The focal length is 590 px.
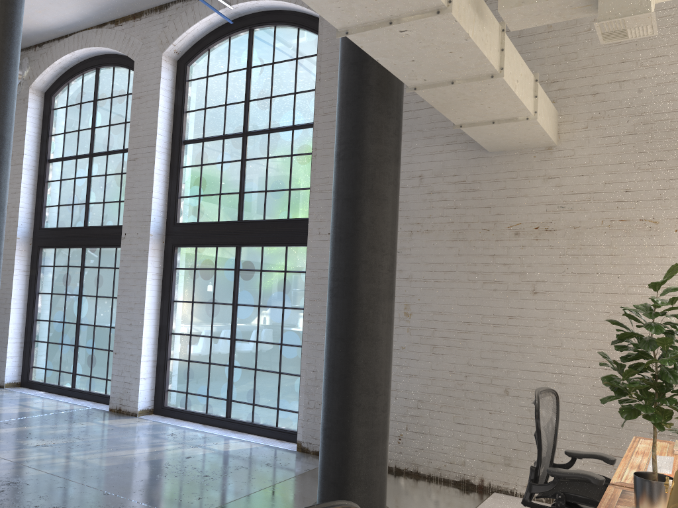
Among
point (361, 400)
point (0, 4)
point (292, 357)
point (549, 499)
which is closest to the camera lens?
point (0, 4)

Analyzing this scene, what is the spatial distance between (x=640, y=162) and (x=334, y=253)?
2.56m

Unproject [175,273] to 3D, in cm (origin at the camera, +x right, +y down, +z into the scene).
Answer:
(-215, 14, 774)

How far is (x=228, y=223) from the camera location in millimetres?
7252

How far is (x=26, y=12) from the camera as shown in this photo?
8263 millimetres

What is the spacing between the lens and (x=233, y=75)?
24.6 ft

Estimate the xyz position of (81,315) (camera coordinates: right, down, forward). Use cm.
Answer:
(-381, 77, 869)

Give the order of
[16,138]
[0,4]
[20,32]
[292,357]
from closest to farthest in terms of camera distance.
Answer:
1. [0,4]
2. [20,32]
3. [292,357]
4. [16,138]

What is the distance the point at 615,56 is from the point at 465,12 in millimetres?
2510

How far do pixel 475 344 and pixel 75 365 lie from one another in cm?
616

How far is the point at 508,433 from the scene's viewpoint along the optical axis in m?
5.06

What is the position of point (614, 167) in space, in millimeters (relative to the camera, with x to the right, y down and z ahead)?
(2249, -784, 4788)

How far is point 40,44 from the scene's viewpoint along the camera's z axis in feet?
30.4

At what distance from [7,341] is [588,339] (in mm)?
8361

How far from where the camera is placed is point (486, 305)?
206 inches

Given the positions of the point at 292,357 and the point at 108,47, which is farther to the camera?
the point at 108,47

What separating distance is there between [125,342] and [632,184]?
6172 millimetres

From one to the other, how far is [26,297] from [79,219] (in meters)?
1.63

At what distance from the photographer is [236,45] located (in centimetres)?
752

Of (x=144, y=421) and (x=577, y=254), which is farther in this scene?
(x=144, y=421)

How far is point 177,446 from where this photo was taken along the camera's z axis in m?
6.11

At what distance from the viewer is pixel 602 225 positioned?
4.80 m

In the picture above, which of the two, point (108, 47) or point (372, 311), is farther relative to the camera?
point (108, 47)
